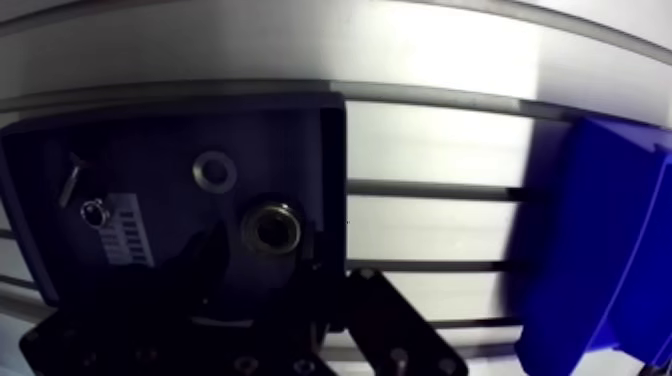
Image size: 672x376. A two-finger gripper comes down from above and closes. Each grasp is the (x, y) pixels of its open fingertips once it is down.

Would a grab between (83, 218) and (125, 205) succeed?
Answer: Yes

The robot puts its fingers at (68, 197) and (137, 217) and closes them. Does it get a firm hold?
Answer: No

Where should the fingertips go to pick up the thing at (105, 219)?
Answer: [[84, 230], [121, 180]]

